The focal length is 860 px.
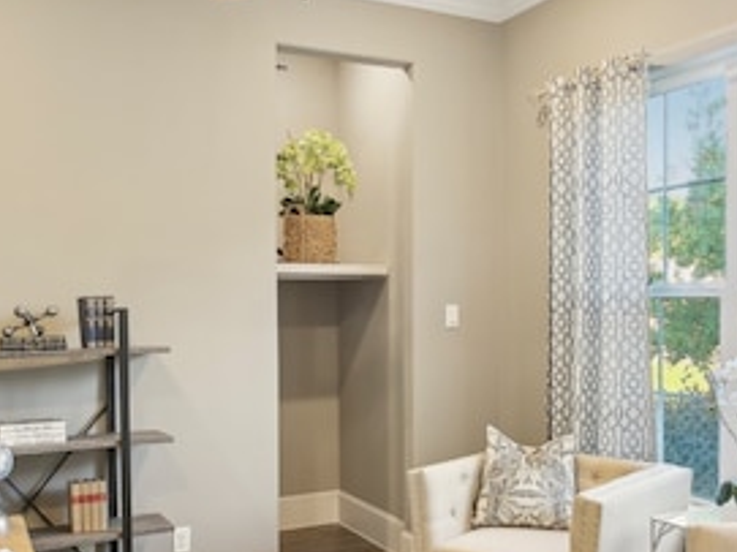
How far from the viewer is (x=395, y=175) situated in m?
4.57

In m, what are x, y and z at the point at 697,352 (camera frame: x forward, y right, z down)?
(3.52, 1.36, 0.32)

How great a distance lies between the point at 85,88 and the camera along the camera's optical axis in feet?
11.9

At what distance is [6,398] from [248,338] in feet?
3.42

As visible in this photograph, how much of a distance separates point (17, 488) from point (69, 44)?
1831 millimetres

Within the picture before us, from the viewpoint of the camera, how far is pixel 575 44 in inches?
158

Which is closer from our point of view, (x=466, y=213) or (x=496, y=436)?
(x=496, y=436)

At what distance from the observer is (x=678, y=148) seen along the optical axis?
11.8ft

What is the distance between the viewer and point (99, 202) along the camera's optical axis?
11.9 feet

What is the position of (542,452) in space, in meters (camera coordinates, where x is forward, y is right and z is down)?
(3.49, 0.72, 0.73)

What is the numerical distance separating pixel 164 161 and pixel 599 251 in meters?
1.93

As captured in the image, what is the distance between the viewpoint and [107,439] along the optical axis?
3373 mm

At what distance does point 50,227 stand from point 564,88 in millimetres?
2336

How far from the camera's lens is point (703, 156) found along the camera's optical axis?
3493mm

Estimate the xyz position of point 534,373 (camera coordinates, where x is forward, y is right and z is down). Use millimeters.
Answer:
(4235, 828, 488)

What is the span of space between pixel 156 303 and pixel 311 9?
5.11ft

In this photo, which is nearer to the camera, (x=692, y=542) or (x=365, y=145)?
(x=692, y=542)

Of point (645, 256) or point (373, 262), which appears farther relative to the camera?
point (373, 262)

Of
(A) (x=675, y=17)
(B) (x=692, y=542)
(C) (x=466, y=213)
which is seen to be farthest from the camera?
(C) (x=466, y=213)

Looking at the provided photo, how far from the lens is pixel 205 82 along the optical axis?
3852 mm

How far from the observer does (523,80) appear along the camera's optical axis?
14.3 feet

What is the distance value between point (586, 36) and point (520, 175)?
2.48ft

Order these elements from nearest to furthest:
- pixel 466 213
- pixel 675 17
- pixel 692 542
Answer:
1. pixel 692 542
2. pixel 675 17
3. pixel 466 213
